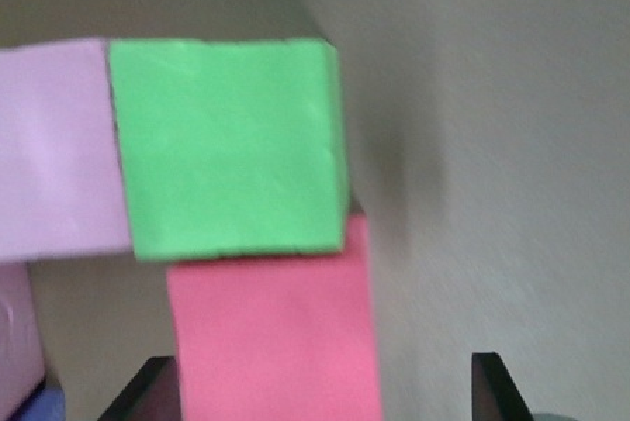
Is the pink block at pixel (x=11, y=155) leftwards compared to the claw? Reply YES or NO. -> YES
